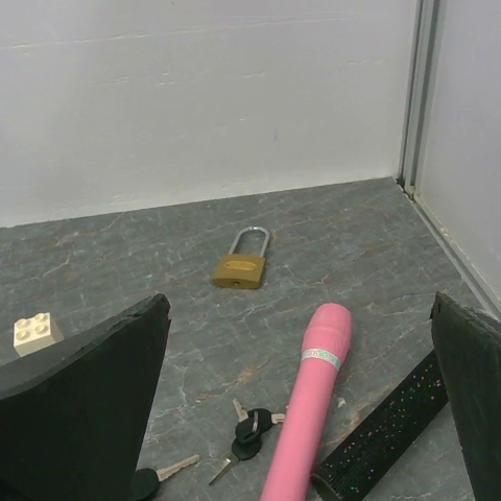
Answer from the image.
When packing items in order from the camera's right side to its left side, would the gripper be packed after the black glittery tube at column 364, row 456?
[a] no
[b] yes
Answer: b
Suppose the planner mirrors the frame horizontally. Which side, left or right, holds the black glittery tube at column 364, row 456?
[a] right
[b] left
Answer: b
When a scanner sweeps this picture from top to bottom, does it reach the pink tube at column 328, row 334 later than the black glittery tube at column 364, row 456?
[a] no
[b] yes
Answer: a
